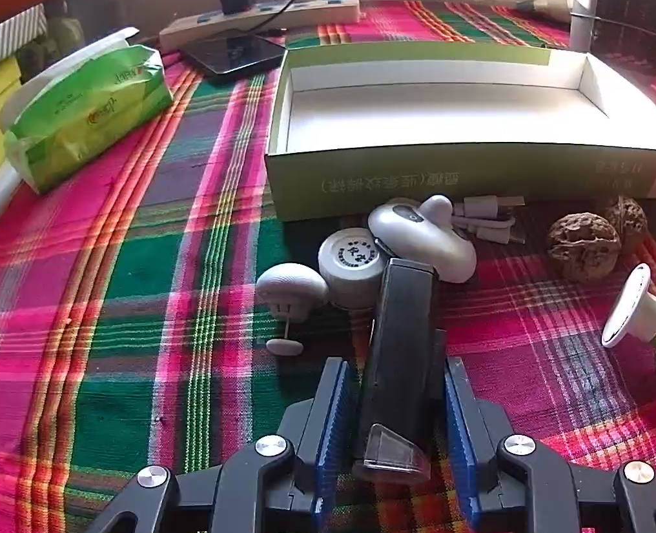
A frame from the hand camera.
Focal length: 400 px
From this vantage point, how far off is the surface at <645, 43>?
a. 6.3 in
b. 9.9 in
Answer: b
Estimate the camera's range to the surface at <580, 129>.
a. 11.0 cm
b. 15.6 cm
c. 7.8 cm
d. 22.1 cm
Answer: d
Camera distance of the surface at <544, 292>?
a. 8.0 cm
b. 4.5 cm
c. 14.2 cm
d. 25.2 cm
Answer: c
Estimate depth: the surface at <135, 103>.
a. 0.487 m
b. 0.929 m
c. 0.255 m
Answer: c
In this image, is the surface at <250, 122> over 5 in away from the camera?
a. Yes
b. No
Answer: a
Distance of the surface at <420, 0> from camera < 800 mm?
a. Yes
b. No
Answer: a
